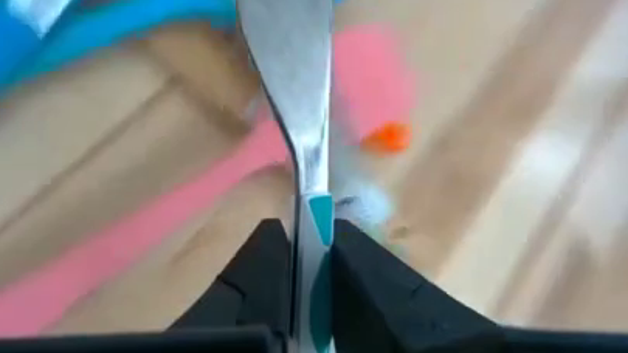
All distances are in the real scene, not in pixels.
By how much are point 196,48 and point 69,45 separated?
0.139 feet

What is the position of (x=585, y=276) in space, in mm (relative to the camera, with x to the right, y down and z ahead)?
(141, 52, 279)

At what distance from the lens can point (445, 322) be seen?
65 millimetres

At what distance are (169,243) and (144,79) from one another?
5.4 cm

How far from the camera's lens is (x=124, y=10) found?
139 millimetres

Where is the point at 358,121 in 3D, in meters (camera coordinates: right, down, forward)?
(0.016, -0.020, 0.186)

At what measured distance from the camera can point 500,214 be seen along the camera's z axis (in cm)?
24.6

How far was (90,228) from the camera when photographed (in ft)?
0.48

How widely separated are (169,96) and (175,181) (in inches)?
1.12

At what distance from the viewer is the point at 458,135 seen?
235mm

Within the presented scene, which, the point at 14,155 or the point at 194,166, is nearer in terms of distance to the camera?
the point at 14,155

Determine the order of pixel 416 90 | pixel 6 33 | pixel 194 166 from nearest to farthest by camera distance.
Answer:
1. pixel 6 33
2. pixel 194 166
3. pixel 416 90

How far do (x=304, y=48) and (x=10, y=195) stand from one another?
0.10 metres

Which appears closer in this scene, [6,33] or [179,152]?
[6,33]

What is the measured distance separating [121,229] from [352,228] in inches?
3.07

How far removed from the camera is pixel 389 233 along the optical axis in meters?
0.20

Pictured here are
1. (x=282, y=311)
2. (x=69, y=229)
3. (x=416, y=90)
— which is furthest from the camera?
(x=416, y=90)

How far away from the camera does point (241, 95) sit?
169 millimetres

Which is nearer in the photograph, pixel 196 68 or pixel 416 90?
pixel 196 68

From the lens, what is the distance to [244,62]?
0.17 metres

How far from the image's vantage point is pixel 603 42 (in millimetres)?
305

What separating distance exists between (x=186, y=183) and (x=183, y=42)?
0.152 ft

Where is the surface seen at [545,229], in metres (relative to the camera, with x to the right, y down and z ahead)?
(0.115, 0.027, 0.264)
